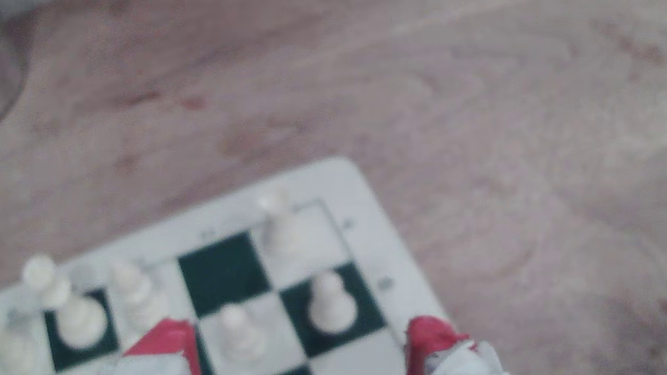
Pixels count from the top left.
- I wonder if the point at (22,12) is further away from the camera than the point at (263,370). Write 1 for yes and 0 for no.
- 1
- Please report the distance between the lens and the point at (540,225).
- 29.3 centimetres
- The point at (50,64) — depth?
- 41.4 centimetres
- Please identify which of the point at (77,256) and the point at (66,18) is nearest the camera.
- the point at (77,256)
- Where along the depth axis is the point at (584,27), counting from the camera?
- 38.4 centimetres
